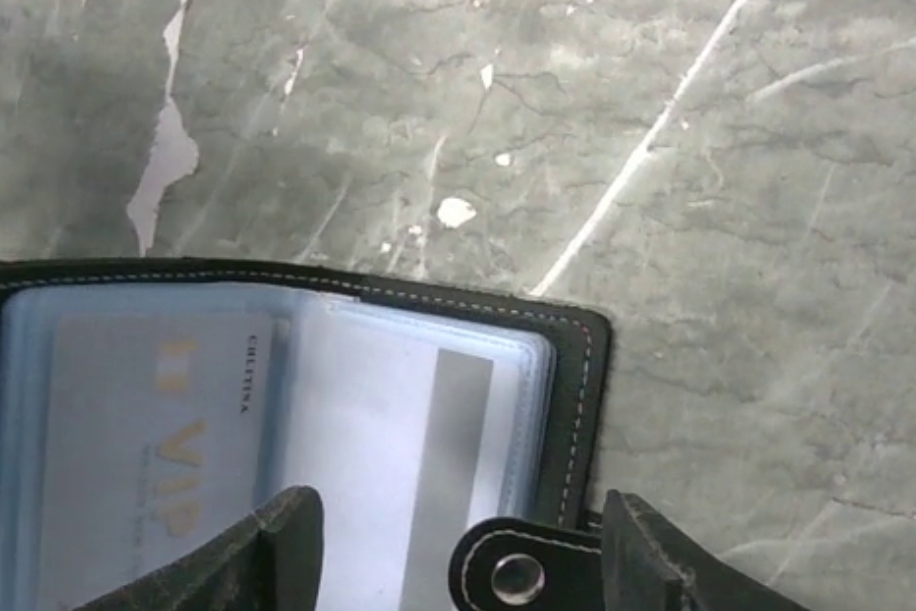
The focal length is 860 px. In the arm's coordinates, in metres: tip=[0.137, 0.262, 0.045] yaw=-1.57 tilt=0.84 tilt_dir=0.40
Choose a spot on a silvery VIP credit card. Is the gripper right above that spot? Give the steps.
Silvery VIP credit card: pixel (156, 374)
Where the gripper would land: (530, 479)
Error right in the picture ≈ -0.064 m
Error up in the picture ≈ 0.023 m
Picture right, in the arm's axes = (cos(yaw), sin(yaw)) = (cos(-1.57), sin(-1.57)) = (0.001, -1.000)
Picture up, in the arm's axes = (-sin(yaw), cos(yaw)) = (1.000, 0.001)
Move = error right × picture right + error up × picture up = -0.064 × (0.001, -1.000) + 0.023 × (1.000, 0.001) = (0.023, 0.064) m
Goal = tip + move = (0.137, 0.262) + (0.023, 0.064) = (0.160, 0.326) m
Distance to move = √(0.023² + 0.064²) = 0.068 m
Lined up (within 0.02 m)? 0.068 ≥ 0.02, so no
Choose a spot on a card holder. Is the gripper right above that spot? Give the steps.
Card holder: pixel (323, 315)
Where the gripper would land: (530, 479)
Error right in the picture ≈ -0.050 m
Error up in the picture ≈ 0.034 m
Picture right, in the arm's axes = (cos(yaw), sin(yaw)) = (cos(-1.57), sin(-1.57)) = (0.001, -1.000)
Picture up, in the arm's axes = (-sin(yaw), cos(yaw)) = (1.000, 0.001)
Move = error right × picture right + error up × picture up = -0.050 × (0.001, -1.000) + 0.034 × (1.000, 0.001) = (0.034, 0.050) m
Goal = tip + move = (0.137, 0.262) + (0.034, 0.050) = (0.171, 0.312) m
Distance to move = √(0.034² + 0.050²) = 0.060 m
Lined up (within 0.02 m)? 0.060 ≥ 0.02, so no
